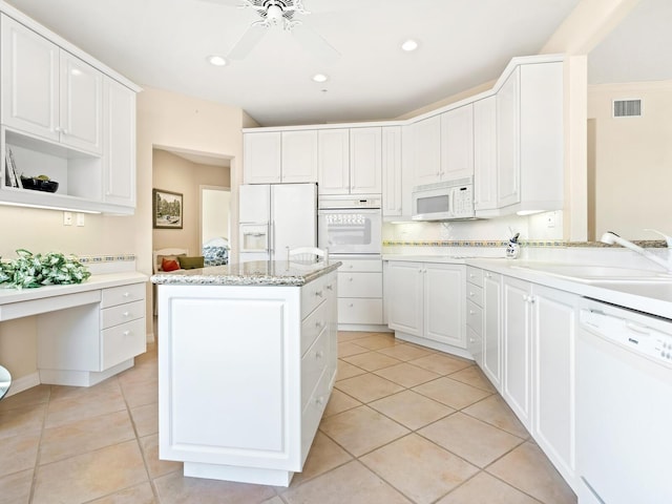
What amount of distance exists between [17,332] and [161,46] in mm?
2490

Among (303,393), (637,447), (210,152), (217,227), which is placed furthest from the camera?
(217,227)

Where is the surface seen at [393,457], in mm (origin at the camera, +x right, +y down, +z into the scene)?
(279, 1001, 1639)

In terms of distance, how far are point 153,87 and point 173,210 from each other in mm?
2474

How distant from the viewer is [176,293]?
4.69ft

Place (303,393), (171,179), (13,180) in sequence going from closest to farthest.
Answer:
(303,393)
(13,180)
(171,179)

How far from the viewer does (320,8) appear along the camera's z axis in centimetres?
200

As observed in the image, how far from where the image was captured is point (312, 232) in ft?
13.1

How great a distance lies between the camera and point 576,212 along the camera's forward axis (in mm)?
2436

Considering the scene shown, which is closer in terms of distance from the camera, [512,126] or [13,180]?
[13,180]

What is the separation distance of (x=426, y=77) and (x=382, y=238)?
179 cm

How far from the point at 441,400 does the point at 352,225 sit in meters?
2.28

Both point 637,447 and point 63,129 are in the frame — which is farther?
point 63,129

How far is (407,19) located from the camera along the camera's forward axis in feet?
8.18

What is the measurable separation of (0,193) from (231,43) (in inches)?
77.5

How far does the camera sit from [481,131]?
3.20 metres

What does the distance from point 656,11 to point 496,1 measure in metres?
1.10

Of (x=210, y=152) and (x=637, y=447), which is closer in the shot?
(x=637, y=447)

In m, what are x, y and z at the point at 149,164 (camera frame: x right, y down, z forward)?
(-1.95, -0.92, 3.52)

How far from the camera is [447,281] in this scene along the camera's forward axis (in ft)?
10.2

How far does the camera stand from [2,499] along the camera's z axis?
4.48 feet

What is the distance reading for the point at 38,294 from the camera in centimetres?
197

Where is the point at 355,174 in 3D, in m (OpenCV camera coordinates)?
(0.24, -0.94, 4.07)
